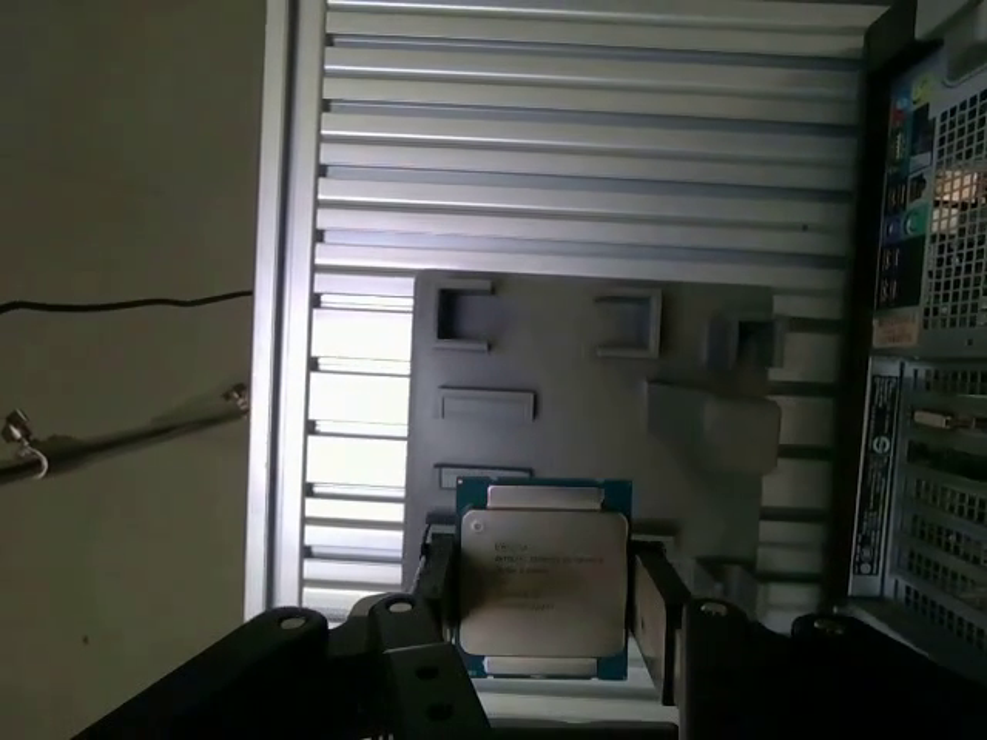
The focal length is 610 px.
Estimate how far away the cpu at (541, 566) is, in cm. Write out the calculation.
Physical span ≈ 5.0 cm
Edge pixels: (538, 676), (544, 482)
Span in pixels = sqrt((544 - 538)^2 + (676 - 482)^2) = 194 px
Distance from the camera = focal length * physical span / span in pixels = 610 * 5.0 / 194 = 15.7 cm
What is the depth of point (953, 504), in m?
0.307
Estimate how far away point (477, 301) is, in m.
0.370
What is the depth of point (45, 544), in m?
1.249
